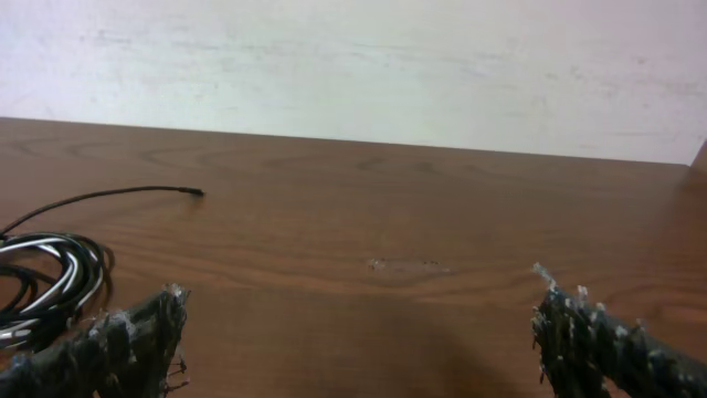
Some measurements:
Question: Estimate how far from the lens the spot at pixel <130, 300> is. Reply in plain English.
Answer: In this image, the depth of the spot at pixel <130, 300> is roughly 12.0in.

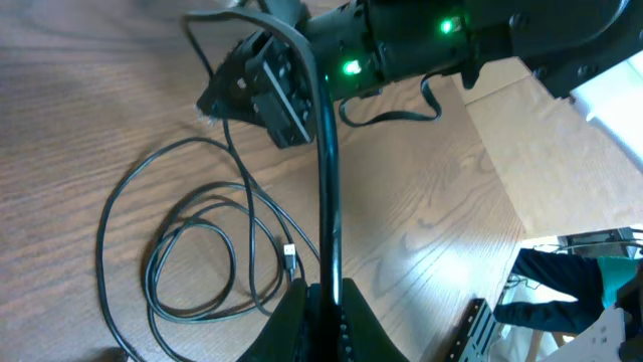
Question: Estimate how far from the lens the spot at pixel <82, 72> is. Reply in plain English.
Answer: In this image, the depth of the spot at pixel <82, 72> is roughly 12.4in.

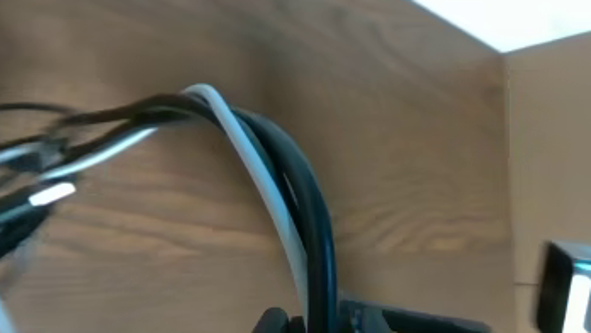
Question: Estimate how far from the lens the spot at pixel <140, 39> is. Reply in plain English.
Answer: In this image, the depth of the spot at pixel <140, 39> is roughly 17.9in.

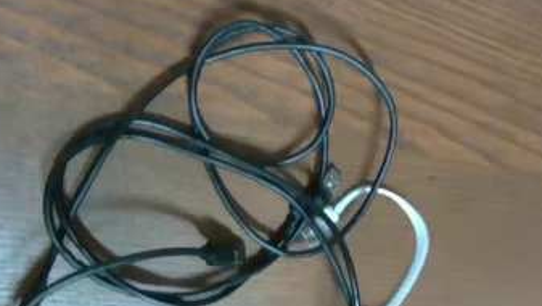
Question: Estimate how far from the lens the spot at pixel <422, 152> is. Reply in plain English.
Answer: In this image, the depth of the spot at pixel <422, 152> is roughly 14.4in.

